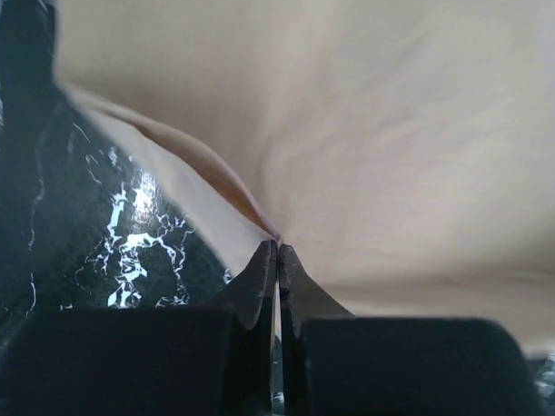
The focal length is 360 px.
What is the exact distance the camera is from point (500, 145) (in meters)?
0.296

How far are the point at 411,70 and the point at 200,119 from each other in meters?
0.168

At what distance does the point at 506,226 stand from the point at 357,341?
358 millimetres

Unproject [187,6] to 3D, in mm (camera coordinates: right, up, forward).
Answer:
(-63, 140, 246)

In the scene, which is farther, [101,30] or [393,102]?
[393,102]

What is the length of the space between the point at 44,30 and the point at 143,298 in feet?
0.740

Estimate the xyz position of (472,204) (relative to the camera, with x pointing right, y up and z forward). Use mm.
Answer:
(176, 3, 314)

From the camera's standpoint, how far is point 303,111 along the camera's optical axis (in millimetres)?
276

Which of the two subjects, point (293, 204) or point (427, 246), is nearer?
point (293, 204)

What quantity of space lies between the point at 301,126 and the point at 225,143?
0.200 ft

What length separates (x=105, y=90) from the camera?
260 millimetres

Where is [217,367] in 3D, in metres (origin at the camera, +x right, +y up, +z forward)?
(-0.006, -0.016, 0.036)

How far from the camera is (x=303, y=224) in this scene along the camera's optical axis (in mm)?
310

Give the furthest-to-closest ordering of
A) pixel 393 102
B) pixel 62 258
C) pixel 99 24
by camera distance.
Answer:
1. pixel 62 258
2. pixel 393 102
3. pixel 99 24

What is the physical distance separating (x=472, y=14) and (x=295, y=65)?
0.138 metres

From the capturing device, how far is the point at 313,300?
0.285ft

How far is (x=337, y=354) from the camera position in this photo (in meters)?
0.031

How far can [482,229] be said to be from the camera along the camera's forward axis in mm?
323

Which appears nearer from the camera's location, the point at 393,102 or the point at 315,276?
the point at 393,102

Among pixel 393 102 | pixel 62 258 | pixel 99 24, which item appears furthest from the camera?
pixel 62 258

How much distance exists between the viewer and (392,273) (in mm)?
333

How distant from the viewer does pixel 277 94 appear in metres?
0.270

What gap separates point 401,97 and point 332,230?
0.123 metres
